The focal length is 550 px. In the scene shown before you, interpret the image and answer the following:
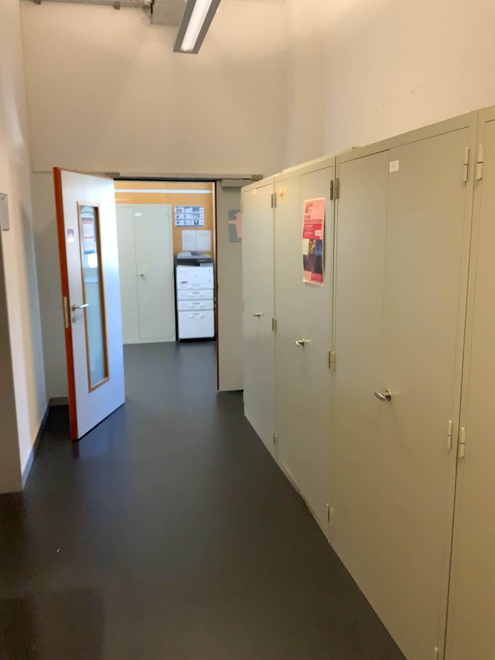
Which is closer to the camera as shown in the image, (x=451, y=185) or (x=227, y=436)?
(x=451, y=185)

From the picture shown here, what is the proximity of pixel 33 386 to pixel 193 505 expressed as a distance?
1.47 metres

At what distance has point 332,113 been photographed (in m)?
4.47

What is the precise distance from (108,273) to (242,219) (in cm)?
123

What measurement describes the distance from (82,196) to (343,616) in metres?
3.34

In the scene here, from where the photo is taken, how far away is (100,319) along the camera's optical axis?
15.1 feet

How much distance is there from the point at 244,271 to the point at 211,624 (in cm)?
269

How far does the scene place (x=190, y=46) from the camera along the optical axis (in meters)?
3.80

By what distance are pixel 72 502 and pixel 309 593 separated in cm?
151

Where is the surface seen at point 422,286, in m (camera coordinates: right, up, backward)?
(0.58, 0.12, -1.81)

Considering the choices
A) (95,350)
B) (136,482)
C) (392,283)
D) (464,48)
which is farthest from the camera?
(95,350)

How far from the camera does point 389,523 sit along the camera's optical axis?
2.13 meters

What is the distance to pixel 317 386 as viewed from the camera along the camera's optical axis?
2895 mm

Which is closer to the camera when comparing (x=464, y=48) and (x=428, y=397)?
(x=428, y=397)

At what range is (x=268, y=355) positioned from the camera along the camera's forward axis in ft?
13.1

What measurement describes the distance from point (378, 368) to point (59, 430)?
2926 mm

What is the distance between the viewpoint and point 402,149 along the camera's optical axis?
188cm

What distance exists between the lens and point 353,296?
93.2 inches

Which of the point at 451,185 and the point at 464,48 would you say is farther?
the point at 464,48

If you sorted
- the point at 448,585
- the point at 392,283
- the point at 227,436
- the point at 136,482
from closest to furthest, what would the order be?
the point at 448,585 < the point at 392,283 < the point at 136,482 < the point at 227,436

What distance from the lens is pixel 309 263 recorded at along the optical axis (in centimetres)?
290

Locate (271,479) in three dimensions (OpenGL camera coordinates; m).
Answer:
(0.15, -0.99, -3.48)

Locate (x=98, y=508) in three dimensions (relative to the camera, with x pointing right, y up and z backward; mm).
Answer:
(-844, -1053, -3133)
